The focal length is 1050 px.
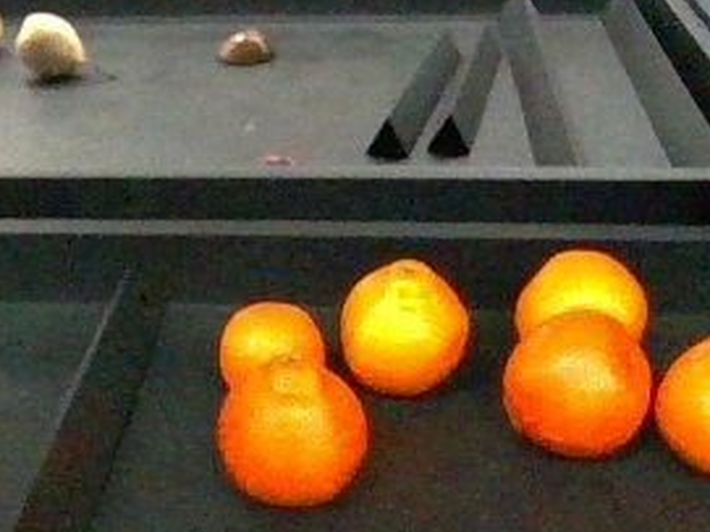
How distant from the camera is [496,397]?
0.79 m

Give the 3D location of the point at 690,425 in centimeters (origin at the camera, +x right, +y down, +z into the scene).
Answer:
(21.9, 10.5, 69.0)

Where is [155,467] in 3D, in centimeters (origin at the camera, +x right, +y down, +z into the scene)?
(-14.0, 14.1, 71.5)

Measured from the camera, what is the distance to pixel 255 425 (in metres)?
0.66

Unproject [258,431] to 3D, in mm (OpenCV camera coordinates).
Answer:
(-62, 106, 659)

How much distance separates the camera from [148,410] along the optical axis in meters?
0.77

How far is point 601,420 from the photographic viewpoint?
69.3cm

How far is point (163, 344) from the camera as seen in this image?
84.6 centimetres

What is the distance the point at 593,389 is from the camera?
0.69m

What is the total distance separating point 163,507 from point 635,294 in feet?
1.25

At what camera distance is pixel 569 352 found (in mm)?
706

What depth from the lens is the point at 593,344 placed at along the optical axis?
70.7 cm

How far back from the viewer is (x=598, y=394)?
692mm
